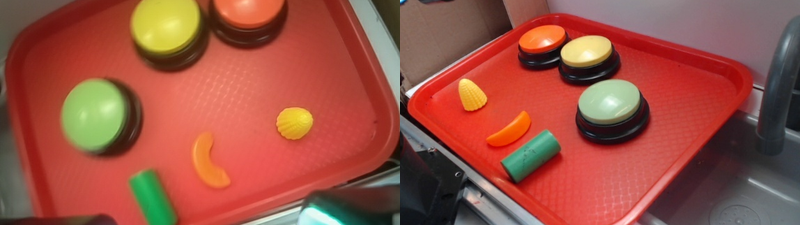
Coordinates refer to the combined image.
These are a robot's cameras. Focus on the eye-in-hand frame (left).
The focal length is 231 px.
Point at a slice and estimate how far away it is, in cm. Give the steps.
Location: (208, 159)
Opposite edges: (197, 137), (218, 188)
Size in pixels = sqrt((218 - 197)^2 + (188 - 137)^2) = 55 px
True size ≈ 5.6 cm
Distance = focal length * true size / size in pixels = 231 * 5.6 / 55 = 23.5 cm
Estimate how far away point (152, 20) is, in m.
0.225
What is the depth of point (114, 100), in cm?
22.5
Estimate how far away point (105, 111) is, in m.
0.224
